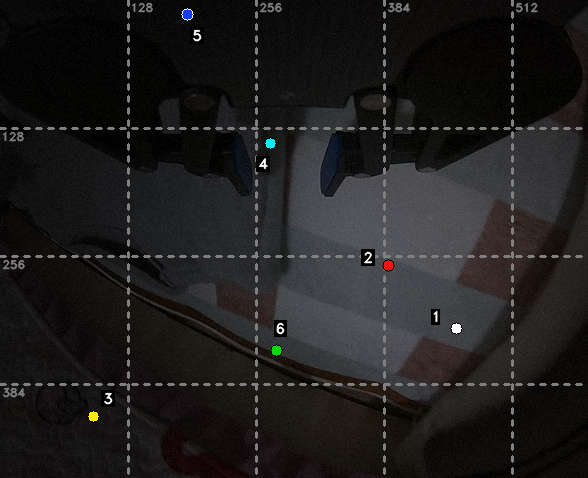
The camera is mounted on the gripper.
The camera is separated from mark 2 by 21.3 cm.
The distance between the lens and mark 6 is 32.1 cm.
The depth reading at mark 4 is 17.7 cm.
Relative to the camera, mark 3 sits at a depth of 23.9 cm.
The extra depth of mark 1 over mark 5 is 17.6 cm.
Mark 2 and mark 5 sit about 20.4 cm from each other.
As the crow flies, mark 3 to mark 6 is 23.5 cm.
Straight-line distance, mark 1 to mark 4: 20.1 cm.
